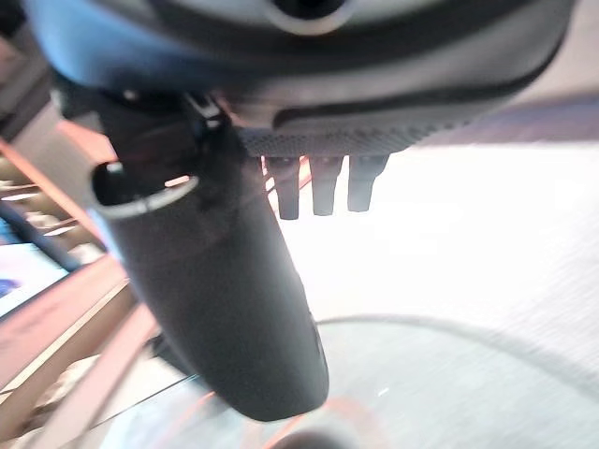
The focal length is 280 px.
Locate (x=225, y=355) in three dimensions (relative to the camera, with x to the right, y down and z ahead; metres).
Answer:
(-0.018, 0.030, 0.069)

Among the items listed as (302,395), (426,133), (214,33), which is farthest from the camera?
(302,395)

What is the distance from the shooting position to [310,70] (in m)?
0.044

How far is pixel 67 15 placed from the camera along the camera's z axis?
3.8cm

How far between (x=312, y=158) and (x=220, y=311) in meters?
0.064

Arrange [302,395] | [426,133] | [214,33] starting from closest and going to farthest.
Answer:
[214,33]
[426,133]
[302,395]

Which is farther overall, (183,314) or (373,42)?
(183,314)

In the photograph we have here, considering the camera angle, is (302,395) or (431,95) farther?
(302,395)

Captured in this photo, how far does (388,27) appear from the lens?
0.128ft

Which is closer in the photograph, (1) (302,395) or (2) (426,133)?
(2) (426,133)

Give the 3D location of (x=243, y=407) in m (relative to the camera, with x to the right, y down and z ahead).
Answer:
(-0.015, 0.049, 0.080)

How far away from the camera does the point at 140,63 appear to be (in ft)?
0.140

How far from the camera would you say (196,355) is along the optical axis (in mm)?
69

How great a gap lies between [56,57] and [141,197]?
0.080 ft

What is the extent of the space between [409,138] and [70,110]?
66 mm

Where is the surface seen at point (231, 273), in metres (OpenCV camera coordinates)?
(-0.014, 0.008, 0.060)

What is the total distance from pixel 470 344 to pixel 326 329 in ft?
0.456

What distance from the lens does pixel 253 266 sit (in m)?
0.061

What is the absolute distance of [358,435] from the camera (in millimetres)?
170

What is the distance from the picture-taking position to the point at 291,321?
0.235 ft

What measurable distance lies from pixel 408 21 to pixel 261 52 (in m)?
0.021

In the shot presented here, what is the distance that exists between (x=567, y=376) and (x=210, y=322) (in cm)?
14.5

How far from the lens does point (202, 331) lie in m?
0.065
